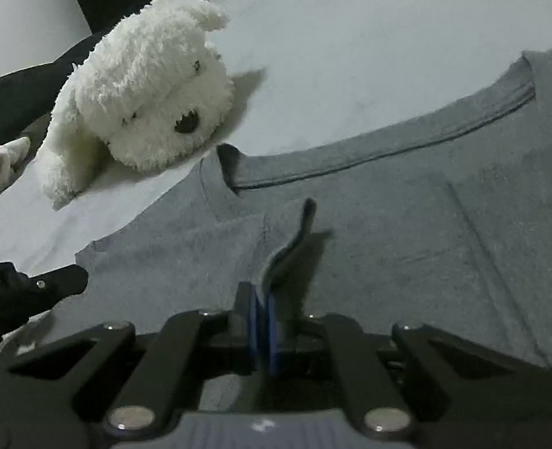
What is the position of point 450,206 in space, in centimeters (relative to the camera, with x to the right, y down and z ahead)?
(6.7, -0.6, 15.6)

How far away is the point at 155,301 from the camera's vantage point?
17.3 cm

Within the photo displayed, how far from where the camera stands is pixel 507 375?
0.222ft

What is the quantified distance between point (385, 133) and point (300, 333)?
0.456ft

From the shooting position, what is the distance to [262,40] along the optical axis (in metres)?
0.484

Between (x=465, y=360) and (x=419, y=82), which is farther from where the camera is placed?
(x=419, y=82)

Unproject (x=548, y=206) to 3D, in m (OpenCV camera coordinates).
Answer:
(0.093, -0.004, 0.128)

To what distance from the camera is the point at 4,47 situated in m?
1.486

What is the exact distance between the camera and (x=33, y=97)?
64.5 cm

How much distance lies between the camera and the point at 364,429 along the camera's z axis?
2.33 inches

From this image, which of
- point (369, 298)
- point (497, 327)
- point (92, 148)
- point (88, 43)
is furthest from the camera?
point (88, 43)

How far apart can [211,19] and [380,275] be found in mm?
281

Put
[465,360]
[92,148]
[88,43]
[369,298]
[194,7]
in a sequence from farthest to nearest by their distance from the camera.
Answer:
[88,43], [92,148], [194,7], [369,298], [465,360]

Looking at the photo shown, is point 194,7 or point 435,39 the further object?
point 194,7

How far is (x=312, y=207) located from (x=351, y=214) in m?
0.017

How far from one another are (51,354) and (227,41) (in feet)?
1.846

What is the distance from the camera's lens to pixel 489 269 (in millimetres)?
127

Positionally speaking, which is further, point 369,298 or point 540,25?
point 540,25

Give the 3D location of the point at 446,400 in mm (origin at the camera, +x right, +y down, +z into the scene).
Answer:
(29, 30, 65)

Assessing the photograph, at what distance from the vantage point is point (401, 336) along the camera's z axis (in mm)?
87

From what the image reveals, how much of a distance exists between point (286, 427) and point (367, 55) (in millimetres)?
299

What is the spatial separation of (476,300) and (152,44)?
10.52 inches

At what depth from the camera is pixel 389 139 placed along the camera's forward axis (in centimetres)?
20.4
